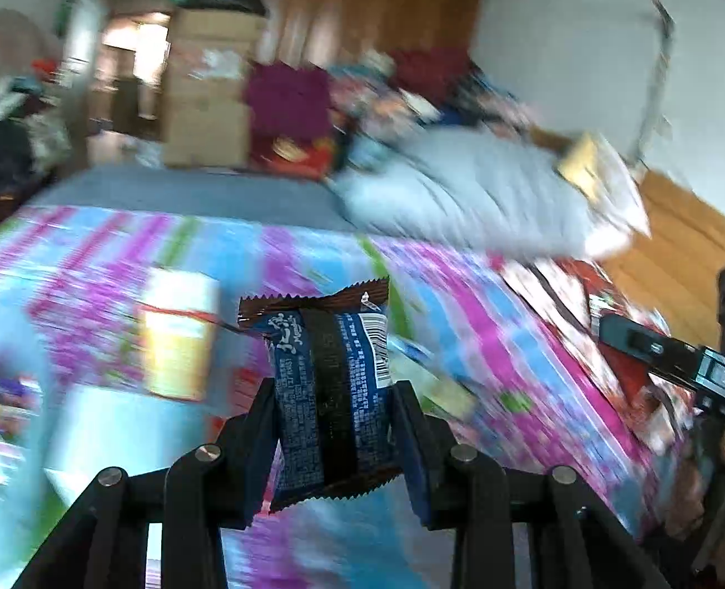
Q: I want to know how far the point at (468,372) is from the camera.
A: about 56 cm
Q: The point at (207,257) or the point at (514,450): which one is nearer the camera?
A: the point at (514,450)
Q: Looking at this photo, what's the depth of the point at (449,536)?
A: about 29 cm
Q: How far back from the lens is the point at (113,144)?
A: about 259 cm
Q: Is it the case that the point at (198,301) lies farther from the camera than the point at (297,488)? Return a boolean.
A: true
